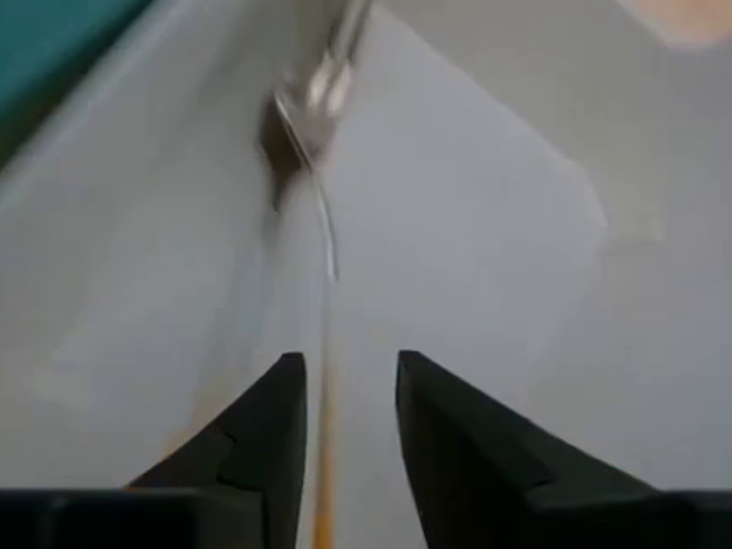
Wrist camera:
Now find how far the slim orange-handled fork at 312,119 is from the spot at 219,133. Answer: 28 millimetres.
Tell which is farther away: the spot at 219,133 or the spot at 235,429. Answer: The spot at 219,133.
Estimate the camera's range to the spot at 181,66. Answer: 147 millimetres.
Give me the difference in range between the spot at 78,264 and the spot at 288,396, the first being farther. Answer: 53 millimetres.
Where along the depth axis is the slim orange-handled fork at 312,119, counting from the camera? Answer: 163 millimetres.
